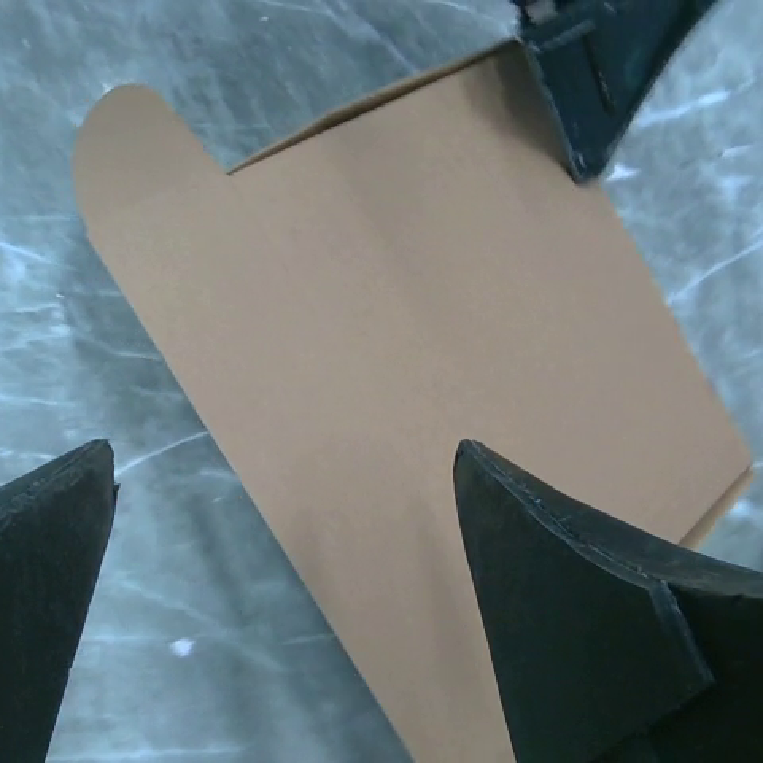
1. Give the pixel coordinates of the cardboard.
[420, 366]
